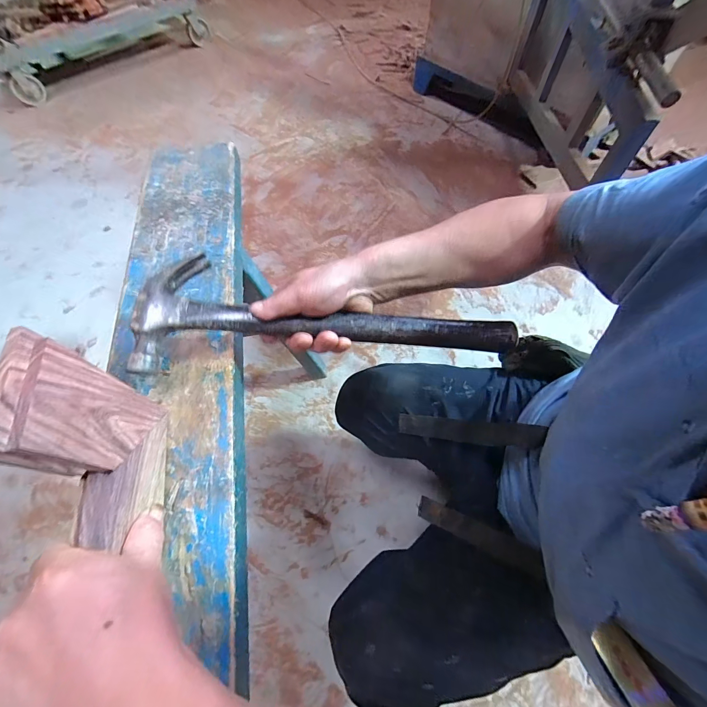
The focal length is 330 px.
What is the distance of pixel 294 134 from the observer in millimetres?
1485

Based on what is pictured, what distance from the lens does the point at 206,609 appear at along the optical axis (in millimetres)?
274

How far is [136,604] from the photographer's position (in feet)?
0.638

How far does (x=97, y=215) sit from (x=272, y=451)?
118.9cm

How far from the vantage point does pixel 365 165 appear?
1.377 meters

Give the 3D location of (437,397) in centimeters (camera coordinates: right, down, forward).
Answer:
(13.3, 7.0, 52.6)

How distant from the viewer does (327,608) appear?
678 millimetres

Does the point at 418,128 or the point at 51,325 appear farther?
the point at 418,128

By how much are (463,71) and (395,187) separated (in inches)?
33.49

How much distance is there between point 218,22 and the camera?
6.646ft

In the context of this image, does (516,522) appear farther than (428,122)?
No

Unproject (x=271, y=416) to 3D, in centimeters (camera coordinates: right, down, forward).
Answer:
(-21.4, 16.6, 86.9)

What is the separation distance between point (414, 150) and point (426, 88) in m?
0.446

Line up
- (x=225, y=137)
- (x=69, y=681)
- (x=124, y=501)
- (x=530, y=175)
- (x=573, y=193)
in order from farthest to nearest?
(x=225, y=137)
(x=530, y=175)
(x=573, y=193)
(x=124, y=501)
(x=69, y=681)

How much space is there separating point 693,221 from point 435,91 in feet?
5.939

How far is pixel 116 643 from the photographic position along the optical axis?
0.174 metres

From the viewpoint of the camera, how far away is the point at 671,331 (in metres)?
0.217

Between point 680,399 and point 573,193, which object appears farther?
point 573,193

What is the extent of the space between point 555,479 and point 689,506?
0.263 metres

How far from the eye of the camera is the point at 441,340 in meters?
0.374

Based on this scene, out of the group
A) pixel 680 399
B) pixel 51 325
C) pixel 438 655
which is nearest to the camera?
pixel 680 399

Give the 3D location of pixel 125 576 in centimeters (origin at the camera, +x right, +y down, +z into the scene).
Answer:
(-14.2, 13.9, 20.7)

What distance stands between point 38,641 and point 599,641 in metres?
0.334
